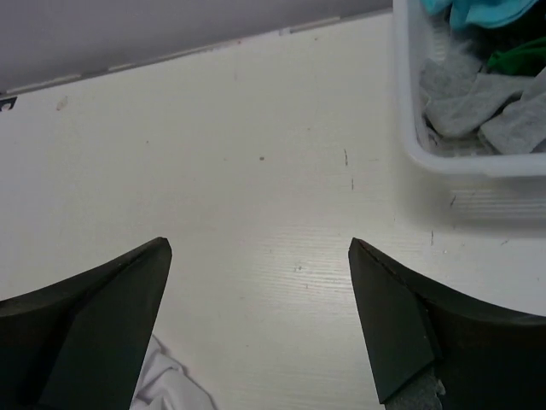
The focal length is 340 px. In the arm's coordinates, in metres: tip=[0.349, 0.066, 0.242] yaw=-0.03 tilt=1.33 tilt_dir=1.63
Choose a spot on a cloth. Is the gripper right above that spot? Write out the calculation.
Cloth: at (164, 388)
Where the gripper would land: (341, 312)
Gap right in the picture ≈ -0.191 m
Gap up in the picture ≈ -0.075 m
Picture right, in the arm's axes = (cos(yaw), sin(yaw)) = (cos(-0.03), sin(-0.03)) = (1.000, -0.030)
Picture up, in the arm's axes = (-sin(yaw), cos(yaw)) = (0.030, 1.000)
Move = gap right * picture right + gap up * picture up = -0.191 * (1.000, -0.030) + (-0.075) * (0.030, 1.000) = (-0.193, -0.069) m
Target = tip + move = (0.349, 0.066) + (-0.193, -0.069) = (0.156, -0.003) m
Length of the move = sqrt((-0.193)^2 + (-0.069)^2) = 0.205 m
Lined up (within 0.02 m)? 0.205 >= 0.02, so no
